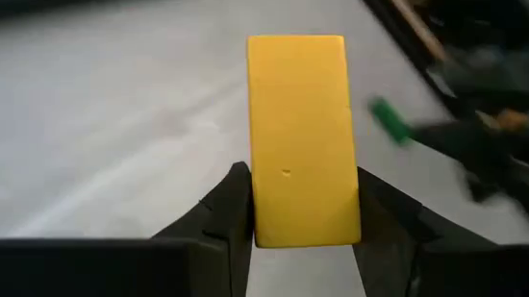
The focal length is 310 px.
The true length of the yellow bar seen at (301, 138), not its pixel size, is 2.4 inches.
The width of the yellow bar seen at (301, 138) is 1.2 inches.
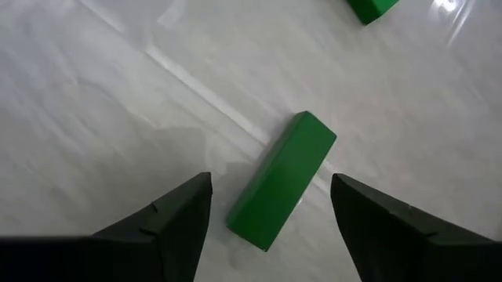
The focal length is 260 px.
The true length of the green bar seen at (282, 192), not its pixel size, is 2.9 inches.
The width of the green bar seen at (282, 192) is 1.0 inches.
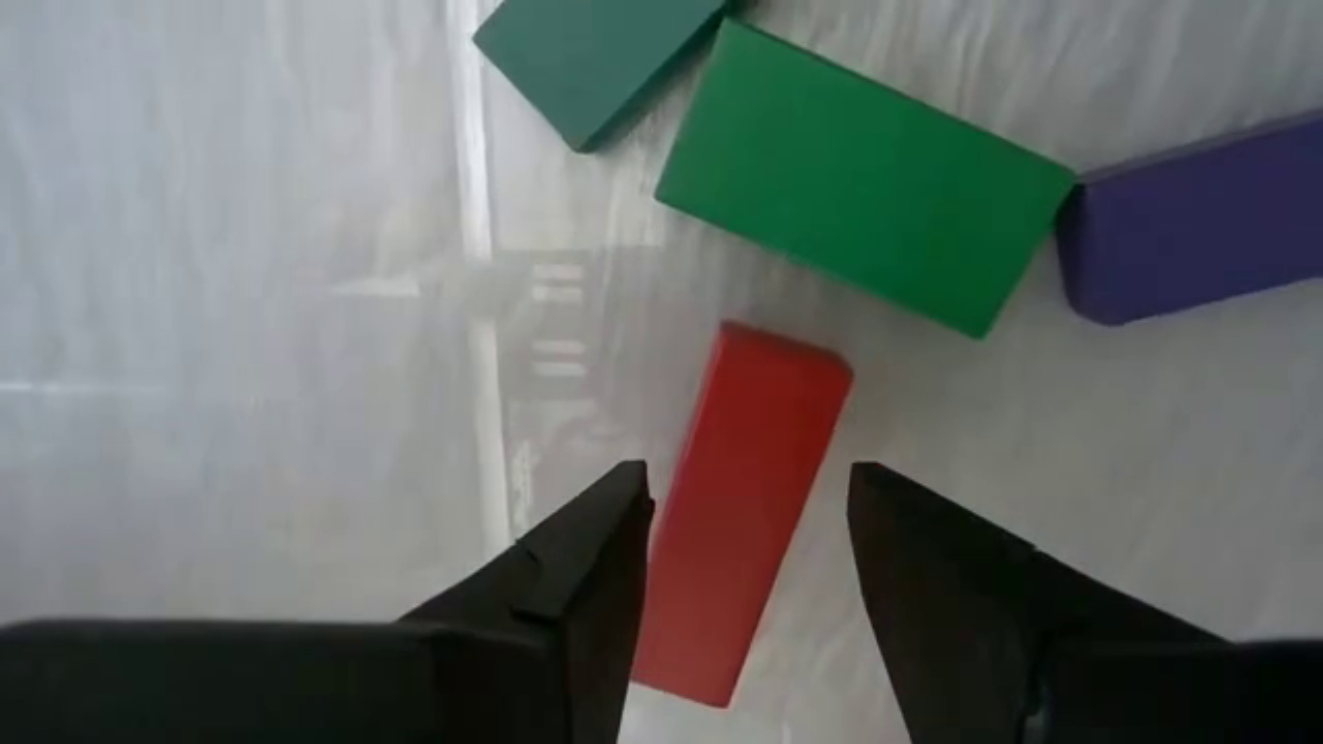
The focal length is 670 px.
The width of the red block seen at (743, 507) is 1.0 inches.
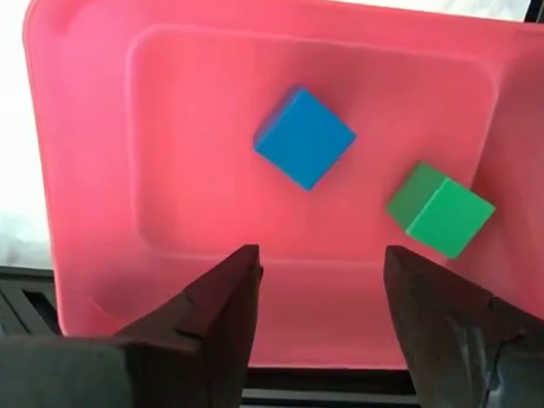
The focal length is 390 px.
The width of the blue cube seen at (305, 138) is 1.3 inches.
